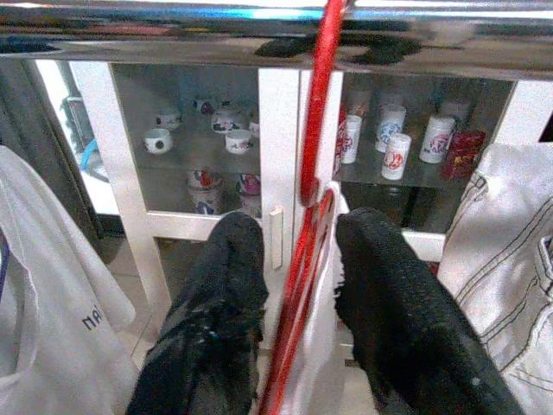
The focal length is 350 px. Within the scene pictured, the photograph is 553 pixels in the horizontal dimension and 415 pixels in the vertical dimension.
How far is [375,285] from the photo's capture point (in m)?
0.07

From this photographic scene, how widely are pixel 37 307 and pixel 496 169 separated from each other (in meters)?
0.38

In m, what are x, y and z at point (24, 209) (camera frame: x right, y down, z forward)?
(-0.240, 0.006, 0.328)

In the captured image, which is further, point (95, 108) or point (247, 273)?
point (95, 108)

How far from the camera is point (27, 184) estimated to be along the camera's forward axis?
0.34 metres

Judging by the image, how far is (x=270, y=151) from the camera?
23.83 inches

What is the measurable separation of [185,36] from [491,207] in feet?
0.75

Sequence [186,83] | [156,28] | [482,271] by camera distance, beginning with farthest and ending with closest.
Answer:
[186,83] > [482,271] > [156,28]

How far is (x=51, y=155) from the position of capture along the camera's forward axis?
3.141 ft

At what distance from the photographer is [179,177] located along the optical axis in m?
0.81

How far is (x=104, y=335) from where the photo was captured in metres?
0.42

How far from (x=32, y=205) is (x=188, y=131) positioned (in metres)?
0.49

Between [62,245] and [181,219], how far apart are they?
38.4 centimetres

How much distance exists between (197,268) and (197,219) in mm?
699

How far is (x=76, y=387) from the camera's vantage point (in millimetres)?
358

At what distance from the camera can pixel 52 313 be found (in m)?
0.34

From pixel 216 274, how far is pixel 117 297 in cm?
49.0

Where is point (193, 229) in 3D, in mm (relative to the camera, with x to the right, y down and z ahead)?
(-186, 57, 768)

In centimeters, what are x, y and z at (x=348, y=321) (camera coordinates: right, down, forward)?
(1.8, 2.9, 8.7)

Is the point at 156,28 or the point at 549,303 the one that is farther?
the point at 549,303

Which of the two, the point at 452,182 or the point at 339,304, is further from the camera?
the point at 452,182

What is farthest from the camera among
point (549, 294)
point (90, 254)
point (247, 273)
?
point (90, 254)

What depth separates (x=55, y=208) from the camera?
14.62 inches
